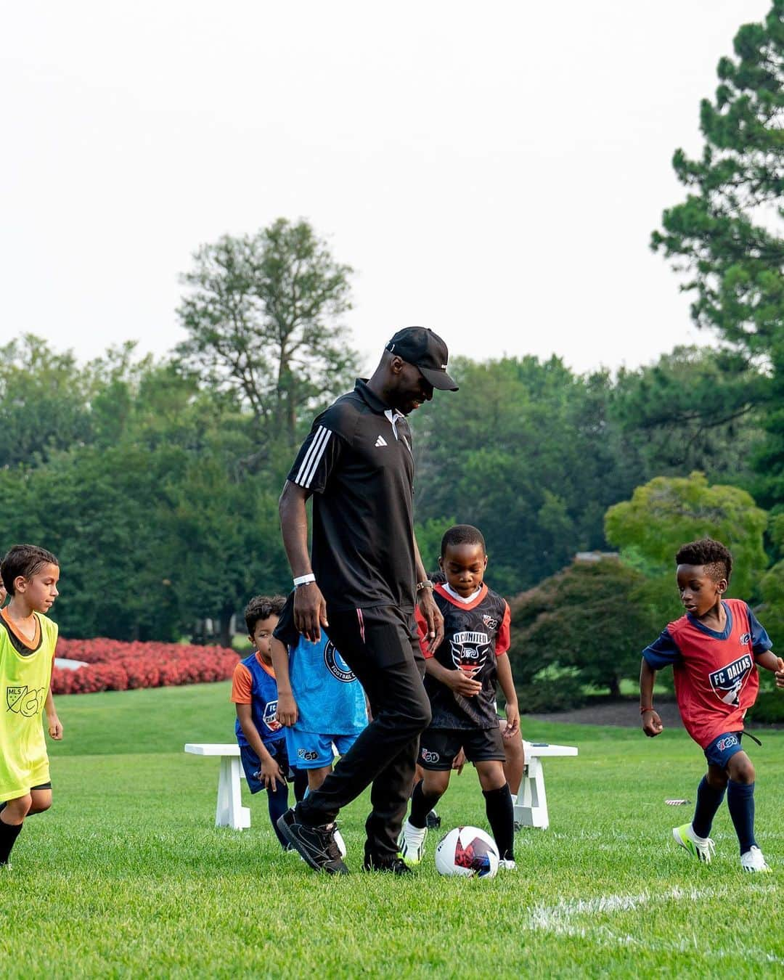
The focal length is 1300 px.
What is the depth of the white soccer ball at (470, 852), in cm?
584.8
